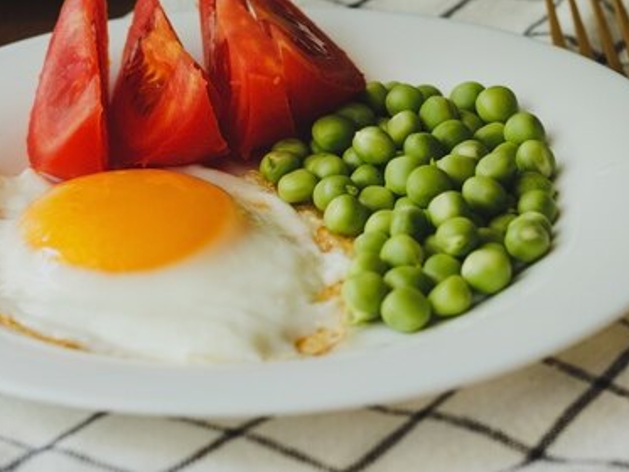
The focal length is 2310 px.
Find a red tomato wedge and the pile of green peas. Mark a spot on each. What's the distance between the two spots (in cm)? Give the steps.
Red tomato wedge: at (240, 59), depth: about 54.3 cm
Pile of green peas: at (425, 196), depth: about 52.0 cm
Offset in the image plane: about 5.3 cm
Depth offset = 54.3 - 52.0 = 2.3 cm
Distance = sqrt(offset in the image plane^2 + depth offset^2) = sqrt(5.3^2 + 2.3^2) = 5.8 cm
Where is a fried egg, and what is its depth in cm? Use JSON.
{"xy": [134, 258], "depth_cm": 48.9}
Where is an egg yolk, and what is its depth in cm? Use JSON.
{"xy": [129, 219], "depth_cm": 49.8}
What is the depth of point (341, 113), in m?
0.557
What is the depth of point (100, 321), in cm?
47.4
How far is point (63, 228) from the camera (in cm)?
49.7
